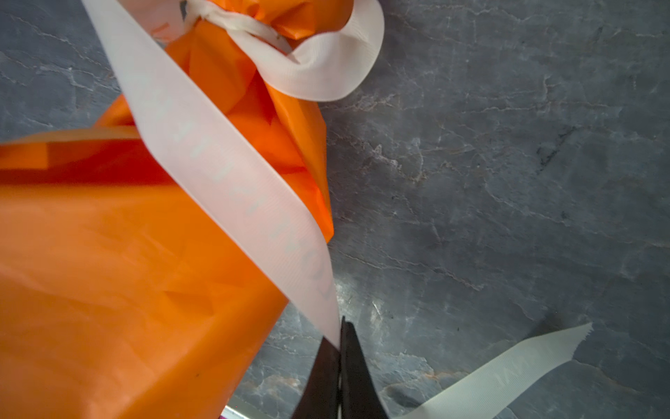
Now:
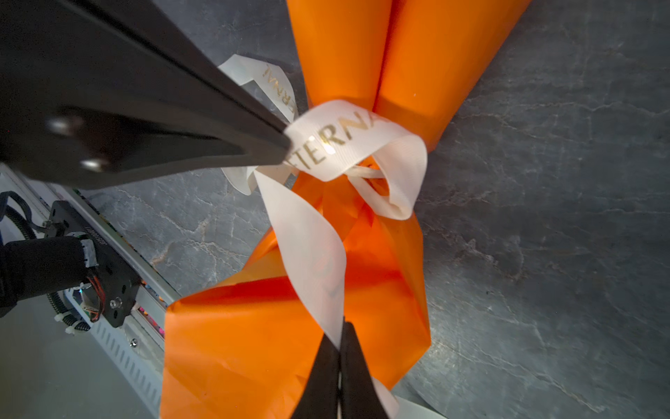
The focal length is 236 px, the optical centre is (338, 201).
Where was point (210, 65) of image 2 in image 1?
moved
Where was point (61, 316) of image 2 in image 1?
out of view
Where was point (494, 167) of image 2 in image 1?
[397, 69]
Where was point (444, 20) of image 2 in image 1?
out of view
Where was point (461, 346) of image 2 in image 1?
[370, 256]
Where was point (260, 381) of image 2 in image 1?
[101, 304]
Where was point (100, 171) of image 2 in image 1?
moved
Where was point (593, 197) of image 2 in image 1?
[477, 97]
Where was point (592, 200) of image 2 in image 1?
[476, 100]
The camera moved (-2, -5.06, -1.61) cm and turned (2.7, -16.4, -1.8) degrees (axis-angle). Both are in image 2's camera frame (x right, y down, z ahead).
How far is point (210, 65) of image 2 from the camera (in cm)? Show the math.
Match in image 1: it moved, so can't triangulate
Depth ≈ 7.6 cm
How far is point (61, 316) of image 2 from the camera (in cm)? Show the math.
Match in image 1: out of view, so can't triangulate
Depth ≈ 33.2 cm
